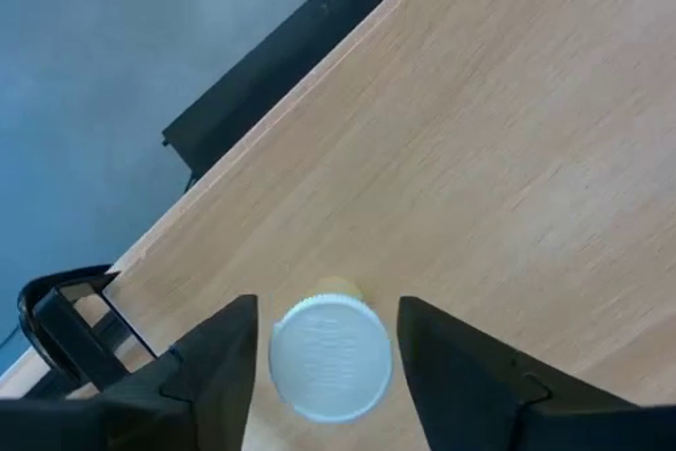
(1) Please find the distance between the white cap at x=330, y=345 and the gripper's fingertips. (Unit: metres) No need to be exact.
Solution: About 0.02 m.
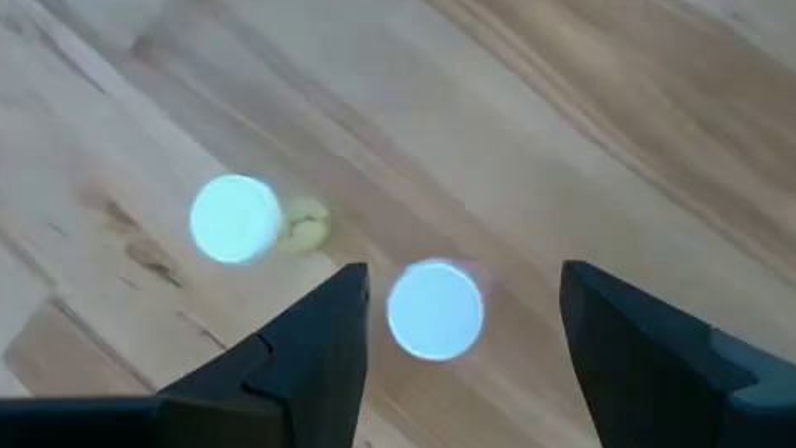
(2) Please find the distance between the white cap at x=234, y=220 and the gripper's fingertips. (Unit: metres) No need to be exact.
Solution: About 0.09 m.
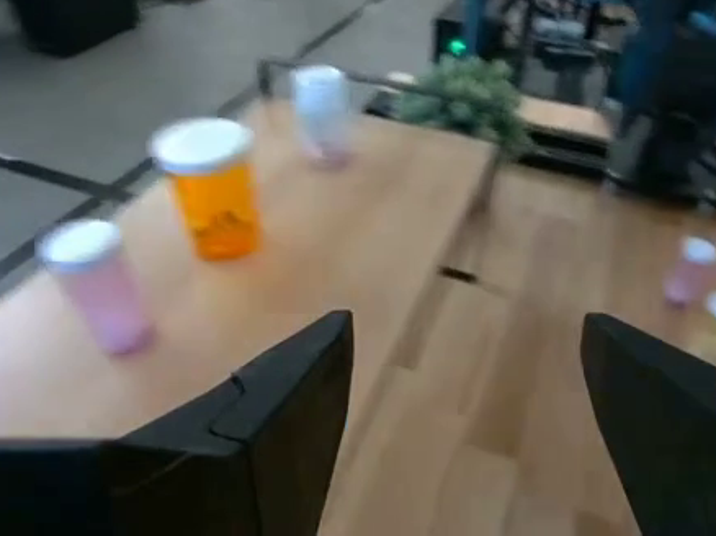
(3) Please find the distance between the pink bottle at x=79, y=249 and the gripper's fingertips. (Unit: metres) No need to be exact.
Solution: About 0.18 m.
